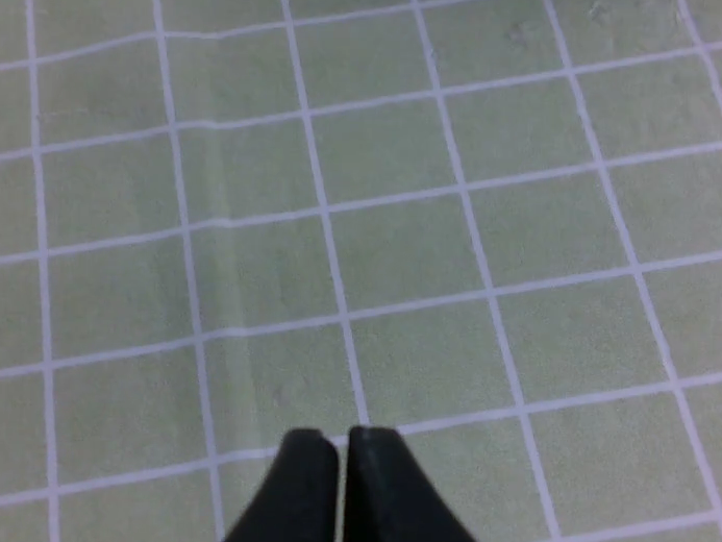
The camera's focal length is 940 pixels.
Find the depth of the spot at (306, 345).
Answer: Around 29.7 cm.
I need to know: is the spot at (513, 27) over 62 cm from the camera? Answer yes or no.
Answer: No.
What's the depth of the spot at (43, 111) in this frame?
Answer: Around 33.2 cm.
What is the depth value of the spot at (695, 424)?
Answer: Around 28.9 cm.
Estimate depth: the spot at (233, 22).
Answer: Around 34.9 cm.
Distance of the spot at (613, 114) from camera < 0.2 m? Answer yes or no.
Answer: No.
